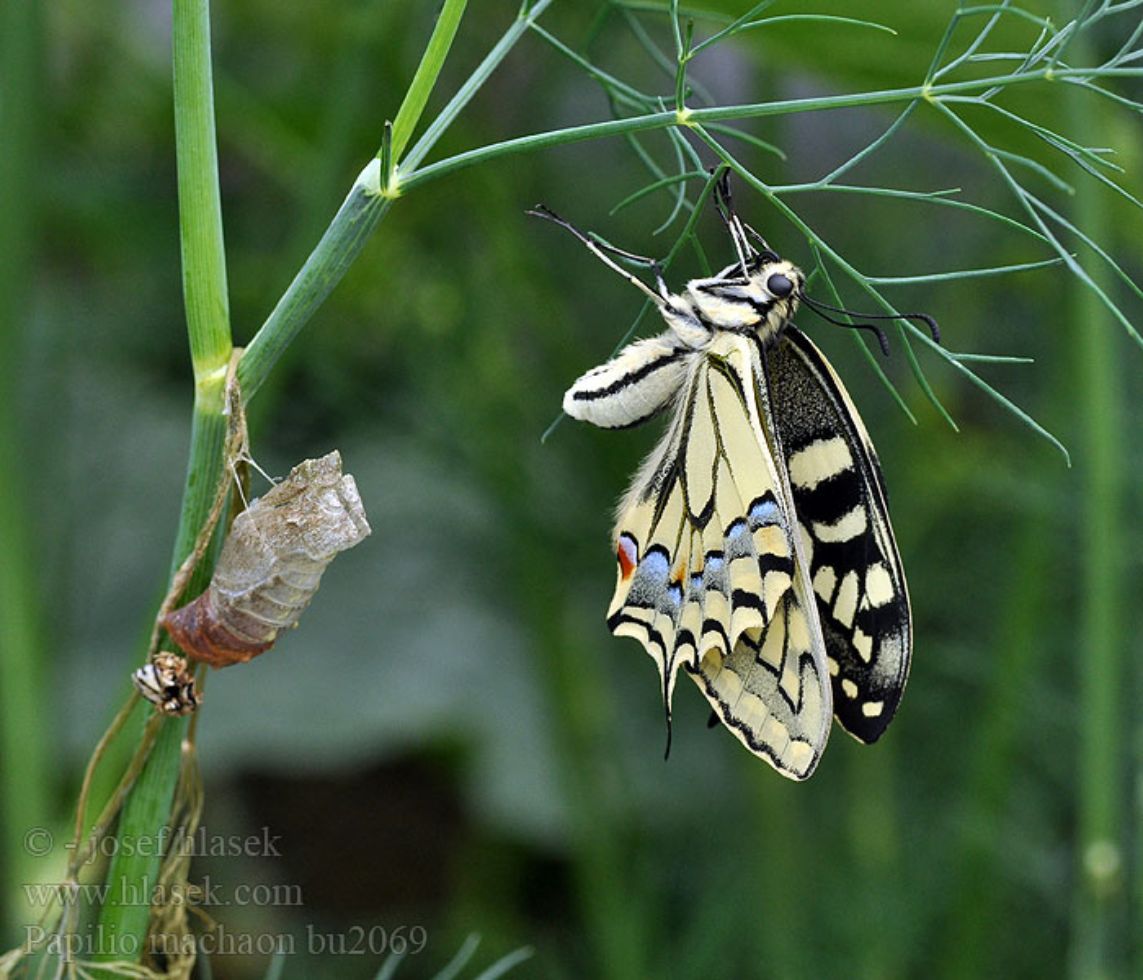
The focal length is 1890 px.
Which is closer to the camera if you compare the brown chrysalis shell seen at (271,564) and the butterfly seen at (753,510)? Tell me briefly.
Closer: the brown chrysalis shell
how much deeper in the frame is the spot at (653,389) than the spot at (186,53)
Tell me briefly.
0.062 m.
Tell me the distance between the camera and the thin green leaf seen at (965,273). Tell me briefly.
Around 0.199 m.
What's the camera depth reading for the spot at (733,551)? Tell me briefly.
0.219 m, roughly.
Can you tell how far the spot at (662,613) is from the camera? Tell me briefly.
Close to 0.222 m.
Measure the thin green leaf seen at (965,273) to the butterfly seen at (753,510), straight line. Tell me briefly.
0.037 m
